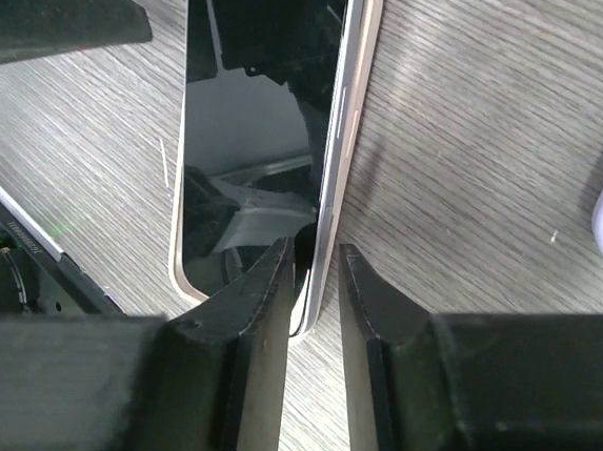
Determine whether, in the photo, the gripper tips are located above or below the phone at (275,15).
below
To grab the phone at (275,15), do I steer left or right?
left
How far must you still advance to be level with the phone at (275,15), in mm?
55
